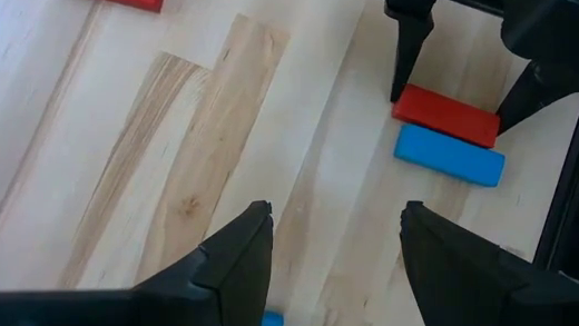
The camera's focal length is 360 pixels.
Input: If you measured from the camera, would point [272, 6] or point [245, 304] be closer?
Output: The closer one is point [245, 304].
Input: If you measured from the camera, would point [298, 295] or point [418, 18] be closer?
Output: The closer one is point [418, 18].
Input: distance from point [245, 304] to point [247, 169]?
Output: I'd say 0.191 metres.
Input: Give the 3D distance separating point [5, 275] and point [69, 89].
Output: Estimated: 0.137 metres.
